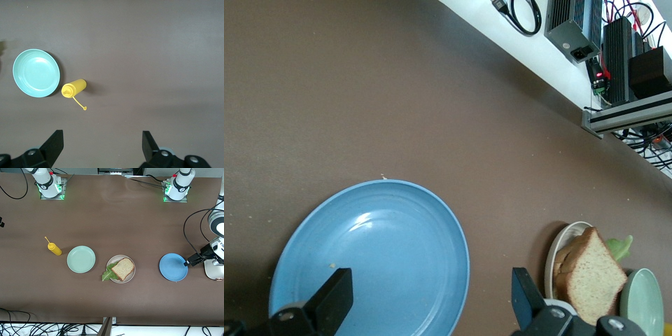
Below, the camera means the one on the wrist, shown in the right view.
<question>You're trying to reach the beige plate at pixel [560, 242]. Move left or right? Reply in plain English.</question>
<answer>Right for the beige plate at pixel [560, 242].</answer>
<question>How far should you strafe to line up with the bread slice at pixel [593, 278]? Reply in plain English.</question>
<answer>Something like 9.6 inches right.</answer>
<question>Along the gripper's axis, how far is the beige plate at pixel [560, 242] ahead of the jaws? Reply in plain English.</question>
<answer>10.9 inches more.</answer>
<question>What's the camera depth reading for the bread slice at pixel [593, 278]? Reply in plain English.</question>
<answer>Estimated at 17.4 inches.</answer>
